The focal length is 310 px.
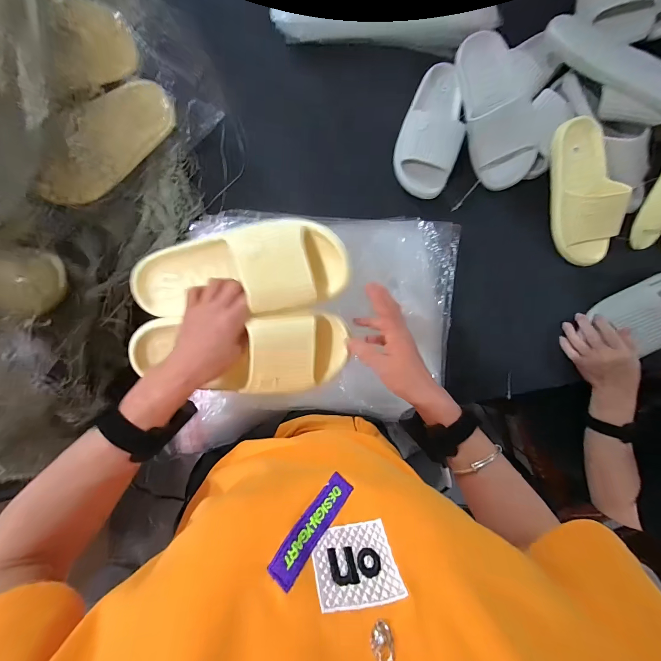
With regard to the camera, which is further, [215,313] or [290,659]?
[215,313]

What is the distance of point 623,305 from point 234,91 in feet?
2.557

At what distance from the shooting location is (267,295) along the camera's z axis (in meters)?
0.338

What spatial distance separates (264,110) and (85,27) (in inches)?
9.48

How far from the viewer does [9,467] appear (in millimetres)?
348

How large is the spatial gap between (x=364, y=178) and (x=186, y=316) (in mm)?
422

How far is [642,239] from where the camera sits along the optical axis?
1.981 ft

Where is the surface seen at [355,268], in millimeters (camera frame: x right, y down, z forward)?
(42, -103, 519)

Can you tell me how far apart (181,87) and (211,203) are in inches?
6.59

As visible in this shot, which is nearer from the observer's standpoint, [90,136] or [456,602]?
[456,602]

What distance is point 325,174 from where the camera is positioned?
583mm

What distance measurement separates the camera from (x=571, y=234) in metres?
0.579

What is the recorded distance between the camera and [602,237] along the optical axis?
1.909 feet

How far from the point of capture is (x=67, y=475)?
0.865 feet

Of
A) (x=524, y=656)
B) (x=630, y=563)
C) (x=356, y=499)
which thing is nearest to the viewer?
(x=524, y=656)

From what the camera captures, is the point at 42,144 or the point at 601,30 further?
the point at 601,30

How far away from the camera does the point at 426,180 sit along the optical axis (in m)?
0.568

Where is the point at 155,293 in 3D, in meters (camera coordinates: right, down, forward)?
(-0.213, -0.045, 0.382)

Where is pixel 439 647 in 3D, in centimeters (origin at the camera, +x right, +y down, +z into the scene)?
(4.5, 13.2, 13.0)

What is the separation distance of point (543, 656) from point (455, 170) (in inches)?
24.93

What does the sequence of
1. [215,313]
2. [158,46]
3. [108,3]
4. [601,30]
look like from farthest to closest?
[601,30] → [158,46] → [108,3] → [215,313]

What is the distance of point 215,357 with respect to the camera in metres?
0.318

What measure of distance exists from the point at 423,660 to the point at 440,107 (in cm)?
73.4
